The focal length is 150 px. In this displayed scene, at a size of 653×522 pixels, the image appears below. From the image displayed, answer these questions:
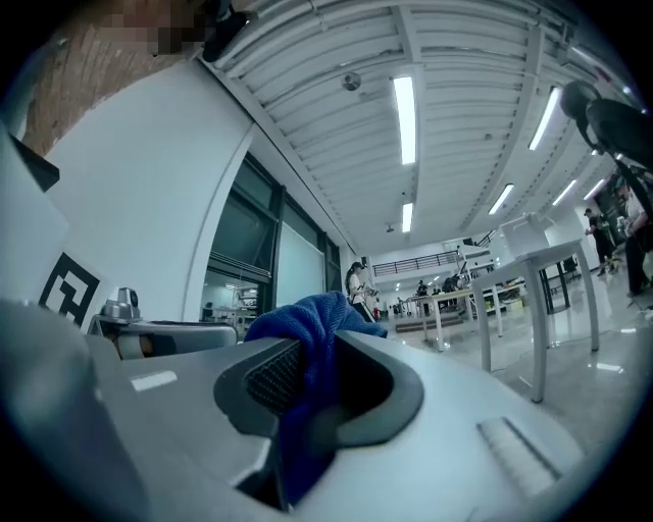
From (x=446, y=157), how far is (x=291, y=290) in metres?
3.360

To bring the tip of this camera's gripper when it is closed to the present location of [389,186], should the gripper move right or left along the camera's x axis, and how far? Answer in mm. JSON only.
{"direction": "right", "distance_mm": 1263}

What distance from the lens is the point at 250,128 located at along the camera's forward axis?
133.2cm

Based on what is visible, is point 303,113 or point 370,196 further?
point 370,196

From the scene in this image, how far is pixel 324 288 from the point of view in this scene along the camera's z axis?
10.444ft

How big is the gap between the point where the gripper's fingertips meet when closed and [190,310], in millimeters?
956

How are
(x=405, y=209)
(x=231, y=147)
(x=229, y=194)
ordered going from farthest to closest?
(x=405, y=209), (x=229, y=194), (x=231, y=147)

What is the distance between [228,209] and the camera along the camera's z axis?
1.433m

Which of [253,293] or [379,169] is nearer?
[253,293]

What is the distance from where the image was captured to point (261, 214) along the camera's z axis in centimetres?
181.6

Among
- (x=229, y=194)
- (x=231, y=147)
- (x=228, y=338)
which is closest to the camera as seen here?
(x=228, y=338)

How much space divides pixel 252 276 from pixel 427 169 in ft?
10.494

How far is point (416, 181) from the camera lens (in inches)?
94.09

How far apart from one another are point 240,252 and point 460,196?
4416 millimetres

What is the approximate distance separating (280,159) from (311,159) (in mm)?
527

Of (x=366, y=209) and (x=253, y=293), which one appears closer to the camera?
(x=253, y=293)

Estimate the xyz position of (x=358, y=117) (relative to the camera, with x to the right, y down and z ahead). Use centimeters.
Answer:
(44.8, -176.9, 155.6)

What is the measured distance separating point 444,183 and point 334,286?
3445 millimetres

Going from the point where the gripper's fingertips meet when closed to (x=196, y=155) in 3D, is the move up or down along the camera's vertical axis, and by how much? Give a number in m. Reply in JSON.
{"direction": "up", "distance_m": 0.790}

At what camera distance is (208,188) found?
0.905 metres

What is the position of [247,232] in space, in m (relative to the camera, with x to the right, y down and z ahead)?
(-0.878, -0.266, 1.665)

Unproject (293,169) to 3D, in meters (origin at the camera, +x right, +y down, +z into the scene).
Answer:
(-0.447, -1.275, 2.085)

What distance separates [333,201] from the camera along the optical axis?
10.167 ft

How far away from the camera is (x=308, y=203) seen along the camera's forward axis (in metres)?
2.774

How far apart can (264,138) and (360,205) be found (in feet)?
7.488

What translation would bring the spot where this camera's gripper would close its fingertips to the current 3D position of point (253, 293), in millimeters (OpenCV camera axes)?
(-761, 355, 1476)

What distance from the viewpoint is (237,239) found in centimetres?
152.3
